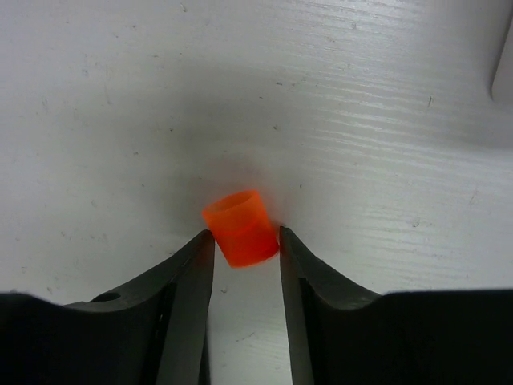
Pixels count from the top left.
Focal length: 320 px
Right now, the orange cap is 1.8 cm from the gripper tips.
